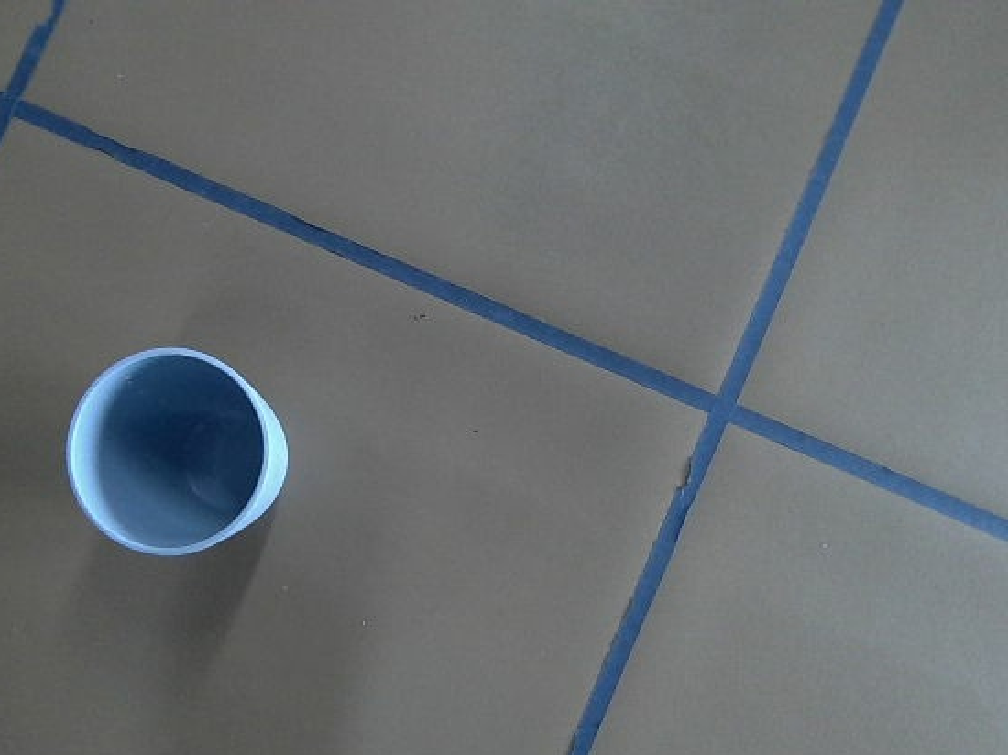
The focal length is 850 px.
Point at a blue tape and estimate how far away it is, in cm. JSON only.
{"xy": [41, 118], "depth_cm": 44.0}
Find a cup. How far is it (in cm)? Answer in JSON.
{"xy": [175, 444], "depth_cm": 41.7}
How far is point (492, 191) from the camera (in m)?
0.437
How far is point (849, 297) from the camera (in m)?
0.433
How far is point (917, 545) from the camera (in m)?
0.424
